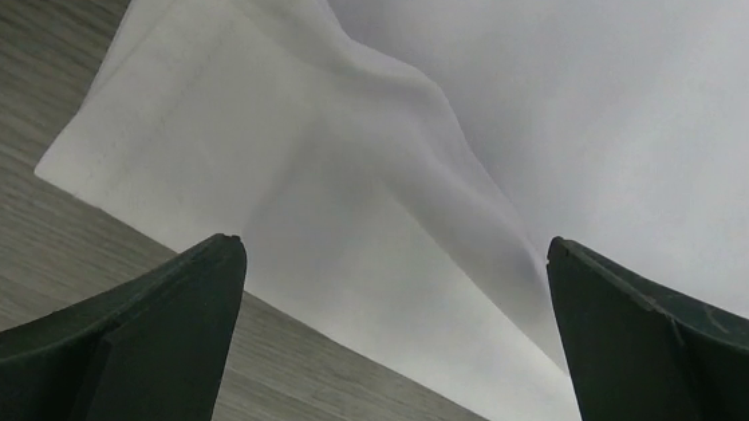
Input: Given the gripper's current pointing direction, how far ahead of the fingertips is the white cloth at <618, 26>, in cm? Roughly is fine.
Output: Close to 7 centimetres.
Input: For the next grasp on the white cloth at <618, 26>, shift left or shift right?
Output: The white cloth at <618, 26>? right.
